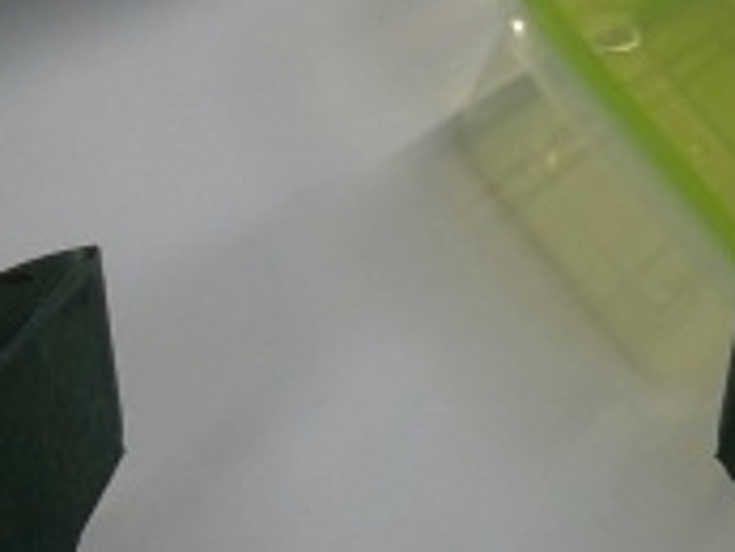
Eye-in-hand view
the spot at 350,430 depth:
17cm
estimated depth of the spot at 465,282:
20cm
the spot at 469,426 depth from viewpoint:
18cm
the spot at 469,409 depth (from camera):
18cm
which nearer the spot at 371,405 vs the spot at 104,537:
The spot at 104,537
the spot at 325,44 depth:
21cm
estimated 3D distance, the spot at 465,282 to the spot at 371,405:
4cm
